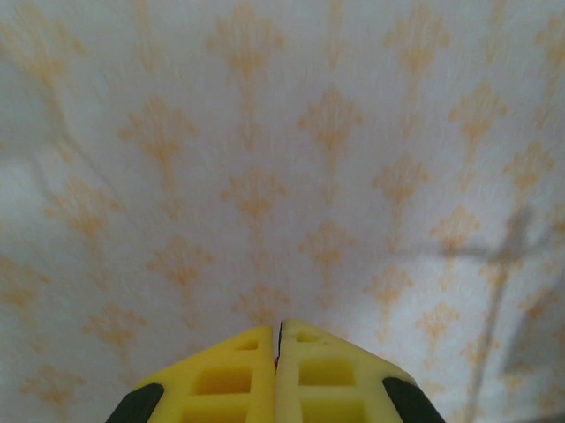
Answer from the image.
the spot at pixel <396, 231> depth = 35.4 cm
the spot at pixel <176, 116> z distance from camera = 27.1 cm
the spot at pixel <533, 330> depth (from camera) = 45.8 cm
